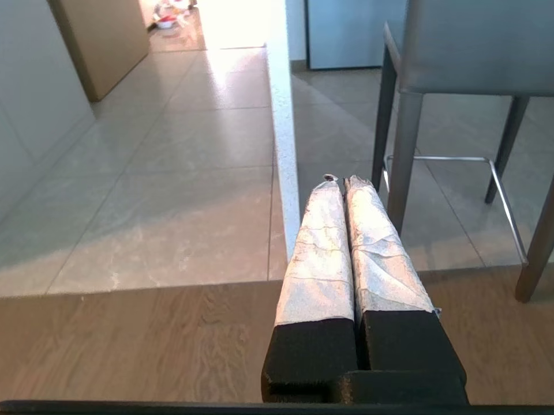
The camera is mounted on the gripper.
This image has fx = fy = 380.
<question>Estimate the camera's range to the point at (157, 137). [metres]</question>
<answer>around 1.794 metres</answer>
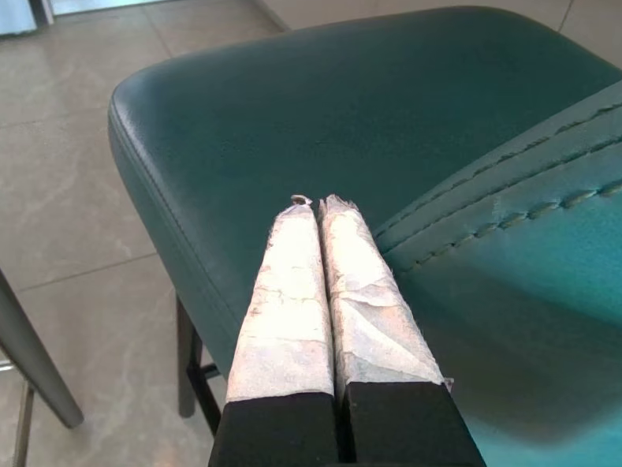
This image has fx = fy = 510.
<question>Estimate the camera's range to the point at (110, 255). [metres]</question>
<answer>around 1.031 metres</answer>
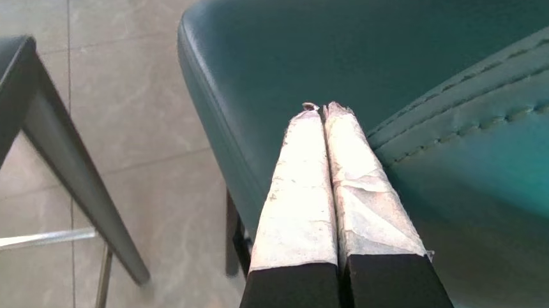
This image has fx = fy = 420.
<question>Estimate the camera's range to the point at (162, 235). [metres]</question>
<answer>around 0.916 metres</answer>
